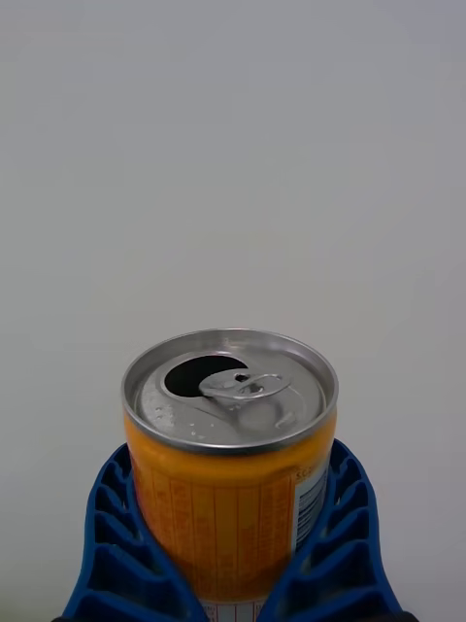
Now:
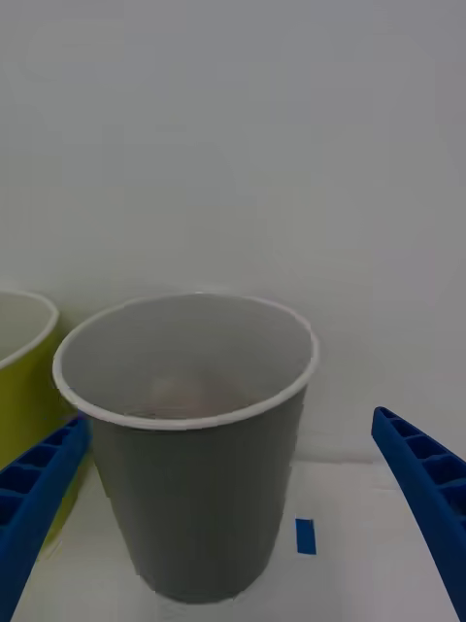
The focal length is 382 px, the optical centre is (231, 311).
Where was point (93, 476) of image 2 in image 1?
out of view
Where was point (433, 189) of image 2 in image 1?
out of view
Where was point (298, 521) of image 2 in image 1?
out of view
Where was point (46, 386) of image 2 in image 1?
out of view
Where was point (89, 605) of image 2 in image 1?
out of view
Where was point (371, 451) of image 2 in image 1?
out of view
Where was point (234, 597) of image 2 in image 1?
out of view
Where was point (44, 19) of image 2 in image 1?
out of view
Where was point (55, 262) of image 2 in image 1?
out of view
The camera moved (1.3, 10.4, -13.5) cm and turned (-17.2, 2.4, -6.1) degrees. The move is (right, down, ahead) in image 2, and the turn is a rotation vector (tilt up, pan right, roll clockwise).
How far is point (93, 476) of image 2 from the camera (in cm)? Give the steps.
Same point in image 1: out of view, so can't triangulate
Depth ~ 46.8 cm
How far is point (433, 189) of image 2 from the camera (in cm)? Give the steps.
Same point in image 1: out of view, so can't triangulate
Depth ~ 33.3 cm
